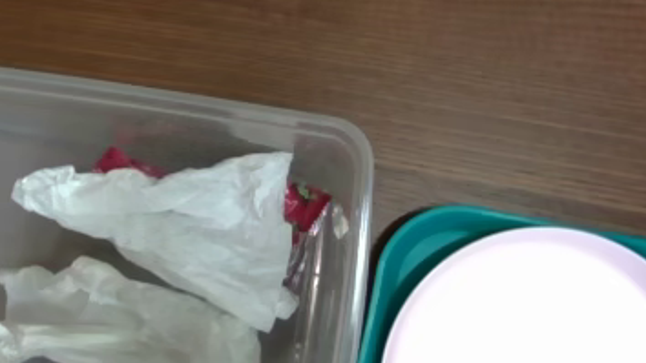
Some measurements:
How far away from the viewer does pixel x=320, y=227 sit, in centimetres? Answer in a sentence.
The z-distance from the camera to pixel x=320, y=227 is 35.2cm.
Tell me how far it is between pixel x=493, y=37 and pixel x=88, y=243. Give it in centimetres. Answer in a sentence.
Between pixel x=493, y=37 and pixel x=88, y=243, the distance is 28.3cm.
Estimate, in the real 3D scene, the distance from pixel x=320, y=227 to pixel x=298, y=139. Give it in centimetres. Answer in a sentence.
From pixel x=320, y=227 to pixel x=298, y=139 it is 7.8cm.
Estimate the true distance between pixel x=592, y=285 and pixel x=30, y=305. Give it in centimetres. Tell me briefly.
Straight-line distance, pixel x=592, y=285 to pixel x=30, y=305: 32.2cm.
Which is at less depth: pixel x=88, y=243 or pixel x=298, y=139? Answer in a sentence.
Checking pixel x=88, y=243 against pixel x=298, y=139, the one with less depth is pixel x=298, y=139.
i need the depth for pixel x=30, y=305
Give it in centimetres. Answer in a sentence.
Pixel x=30, y=305 has a depth from the camera of 31.5cm.
